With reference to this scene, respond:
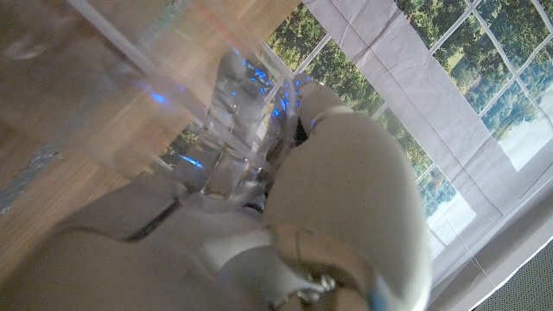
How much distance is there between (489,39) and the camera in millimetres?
458

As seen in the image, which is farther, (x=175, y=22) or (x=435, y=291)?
(x=435, y=291)

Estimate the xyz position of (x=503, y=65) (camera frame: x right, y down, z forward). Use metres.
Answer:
(0.541, -0.218, 0.469)

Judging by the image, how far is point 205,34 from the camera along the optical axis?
0.21 m

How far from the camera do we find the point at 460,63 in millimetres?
458

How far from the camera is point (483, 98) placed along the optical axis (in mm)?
476

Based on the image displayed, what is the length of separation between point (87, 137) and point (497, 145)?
2.634ft

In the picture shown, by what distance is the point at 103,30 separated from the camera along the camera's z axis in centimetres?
11.7

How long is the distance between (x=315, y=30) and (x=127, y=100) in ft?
1.25

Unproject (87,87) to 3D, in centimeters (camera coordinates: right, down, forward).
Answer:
(-13.7, -4.9, 13.8)

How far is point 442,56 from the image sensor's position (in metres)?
0.45

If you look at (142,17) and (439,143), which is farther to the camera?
(439,143)

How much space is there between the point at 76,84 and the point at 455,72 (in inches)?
26.08

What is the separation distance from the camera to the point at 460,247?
0.54m

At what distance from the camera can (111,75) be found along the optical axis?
0.484ft

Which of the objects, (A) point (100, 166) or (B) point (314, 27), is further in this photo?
(B) point (314, 27)

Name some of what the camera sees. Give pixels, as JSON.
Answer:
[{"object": "transparent bottle", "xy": [173, 95]}]

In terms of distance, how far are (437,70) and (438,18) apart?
0.341ft
